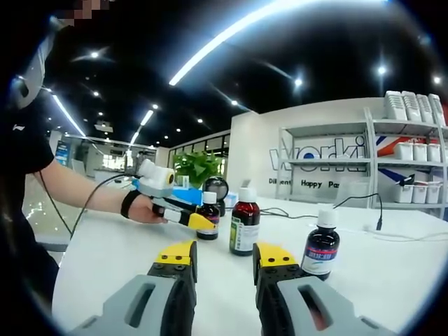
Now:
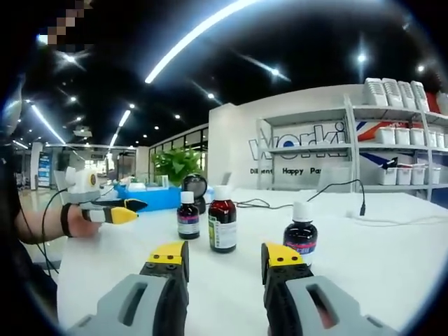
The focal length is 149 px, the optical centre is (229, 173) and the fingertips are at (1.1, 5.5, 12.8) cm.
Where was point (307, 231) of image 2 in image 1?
[330, 238]
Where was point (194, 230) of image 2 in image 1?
[213, 231]
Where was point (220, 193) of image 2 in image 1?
[245, 195]
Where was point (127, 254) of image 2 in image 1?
[142, 250]
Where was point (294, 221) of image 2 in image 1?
[318, 227]
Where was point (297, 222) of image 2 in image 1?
[322, 227]
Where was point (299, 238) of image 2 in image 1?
[323, 244]
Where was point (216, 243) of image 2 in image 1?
[237, 246]
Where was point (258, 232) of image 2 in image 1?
[276, 238]
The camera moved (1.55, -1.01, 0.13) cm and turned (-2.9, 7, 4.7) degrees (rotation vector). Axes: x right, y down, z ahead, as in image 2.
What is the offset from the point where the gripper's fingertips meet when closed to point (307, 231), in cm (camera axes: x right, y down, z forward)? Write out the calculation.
In image 1: (330, 238)
Lens distortion: too large to triangulate
Depth ≈ 15.4 cm
Right of the camera ≈ 9.5 cm
Down from the camera ≈ 7.2 cm
Offset = (right, down, depth) - fingertips = (9.5, 7.2, 15.4) - (1.1, 5.5, 12.8) = (8.4, 1.7, 2.6) cm
If I closed now, would that point be between the fingertips? no
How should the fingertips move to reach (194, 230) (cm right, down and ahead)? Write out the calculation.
In image 1: (213, 231)
Lens distortion: small
Without the rotation = (213, 231) rotated by (2.9, -7, -4.7) degrees = (199, 225)
Shift in x = 199 - 194 = 5 px, too small to triangulate
Depth ≈ 28.4 cm
Right of the camera ≈ -7.3 cm
Down from the camera ≈ 11.9 cm
Offset = (right, down, depth) - fingertips = (-7.3, 11.9, 28.4) - (1.1, 5.5, 12.8) = (-8.4, 6.4, 15.6) cm
If I closed now, would that point be between the fingertips? no
